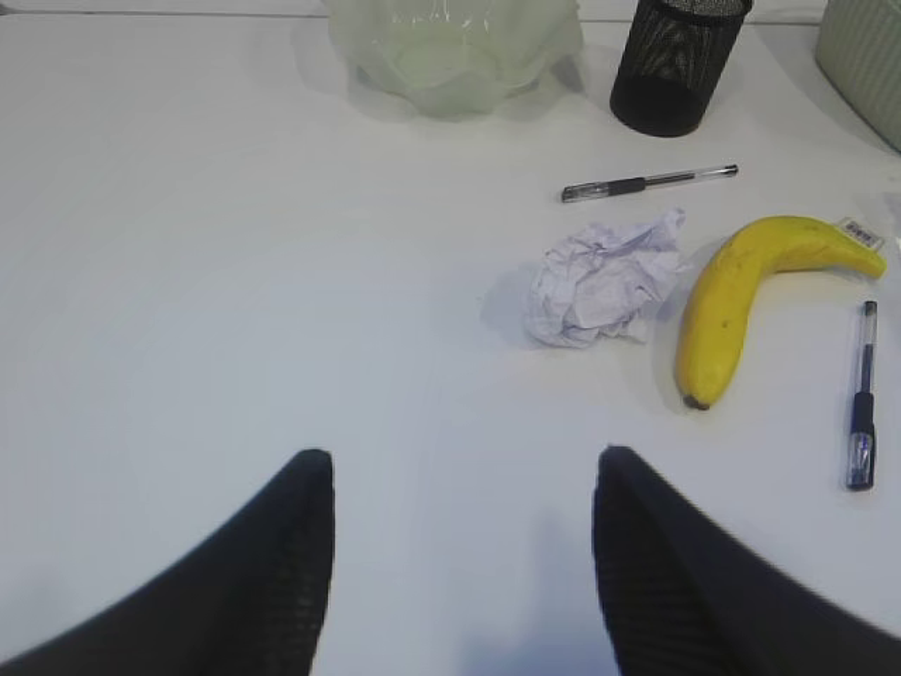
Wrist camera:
In the pointing direction, the distance still to close between the jaws and the pen at pixel (862, 449) is 24.2 centimeters.
Projected onto the approach axis, the distance from the fingertips to the banana at pixel (780, 242) comes to 34.3 centimeters.
